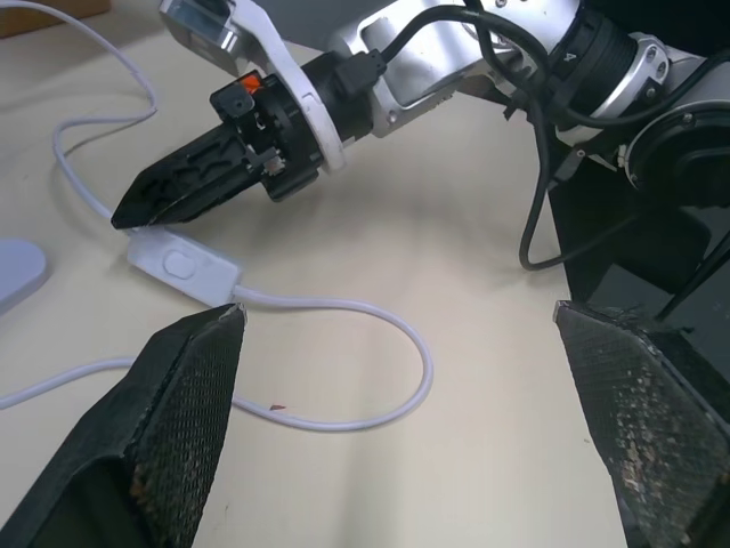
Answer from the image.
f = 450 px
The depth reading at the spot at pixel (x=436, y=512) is 20.0 cm.
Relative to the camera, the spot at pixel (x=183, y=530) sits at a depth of 6.8 cm.
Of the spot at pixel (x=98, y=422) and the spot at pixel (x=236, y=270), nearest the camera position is the spot at pixel (x=98, y=422).
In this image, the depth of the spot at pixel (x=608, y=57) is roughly 24.3 cm.
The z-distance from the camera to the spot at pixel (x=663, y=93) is 25.1 cm.
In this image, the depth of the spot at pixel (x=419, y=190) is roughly 37.7 cm.
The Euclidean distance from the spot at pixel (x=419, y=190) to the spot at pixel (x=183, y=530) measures 33.6 cm.
